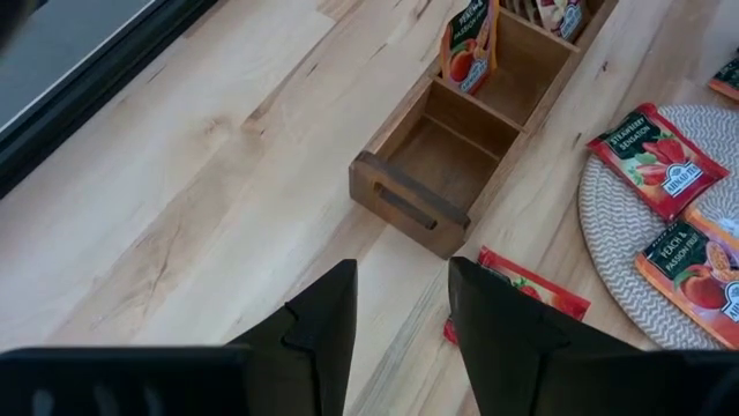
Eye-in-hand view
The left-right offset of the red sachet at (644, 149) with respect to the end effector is 18.2 cm to the right.
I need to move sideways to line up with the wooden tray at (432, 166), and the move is 3.2 cm to the right.
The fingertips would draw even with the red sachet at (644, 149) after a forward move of 16.5 cm.
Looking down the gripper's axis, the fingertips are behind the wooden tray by 16.1 cm.
